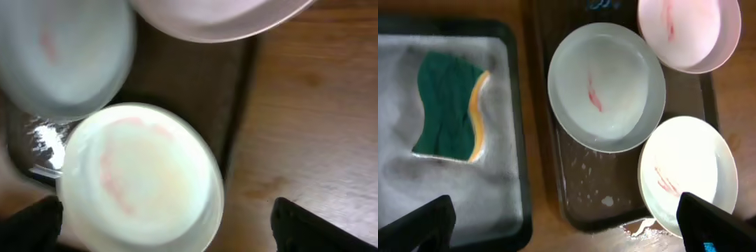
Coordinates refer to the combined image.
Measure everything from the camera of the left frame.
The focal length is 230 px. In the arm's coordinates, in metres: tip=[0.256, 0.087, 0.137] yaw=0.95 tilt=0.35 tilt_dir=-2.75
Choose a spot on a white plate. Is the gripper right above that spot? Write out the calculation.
White plate: pixel (143, 174)
Going straight down, the gripper lands at: (208, 126)
Offset right in the picture ≈ -0.070 m
Offset up in the picture ≈ -0.061 m
Picture right, in the arm's axes = (cos(yaw), sin(yaw)) = (cos(0.95), sin(0.95)) = (0.582, 0.813)
Picture up, in the arm's axes = (-sin(yaw), cos(yaw)) = (-0.813, 0.582)
Move = offset right × picture right + offset up × picture up = -0.070 × (0.582, 0.813) + (-0.061) × (-0.813, 0.582) = (0.009, -0.092) m
Target = tip + move = (0.256, 0.087) + (0.009, -0.092) = (0.265, -0.005) m
Distance to move = √(0.009² + (-0.092)²) = 0.092 m
Lined up (within 0.02 m)? 0.092 ≥ 0.02, so no
